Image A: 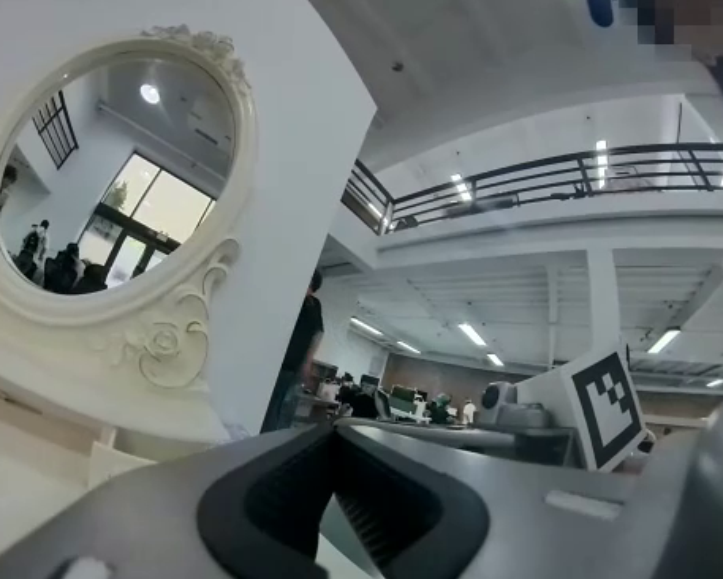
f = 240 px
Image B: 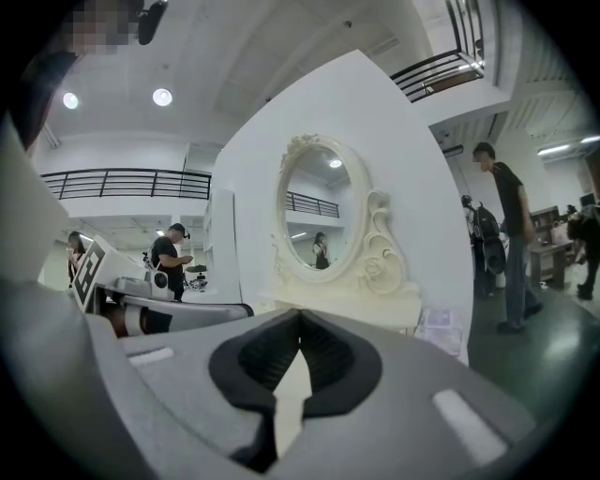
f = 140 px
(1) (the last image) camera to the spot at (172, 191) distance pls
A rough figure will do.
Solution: 2.6 m
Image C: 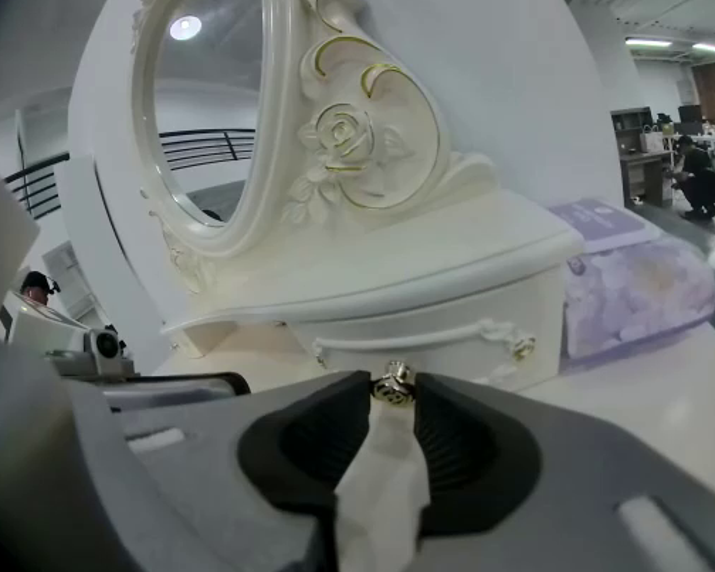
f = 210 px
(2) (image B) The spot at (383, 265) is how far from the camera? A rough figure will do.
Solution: 0.4 m
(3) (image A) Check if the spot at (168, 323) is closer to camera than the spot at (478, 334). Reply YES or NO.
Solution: YES
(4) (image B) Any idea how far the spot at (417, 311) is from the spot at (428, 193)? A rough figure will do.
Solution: 0.3 m
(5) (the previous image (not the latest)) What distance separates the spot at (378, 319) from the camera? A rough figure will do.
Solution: 0.3 m
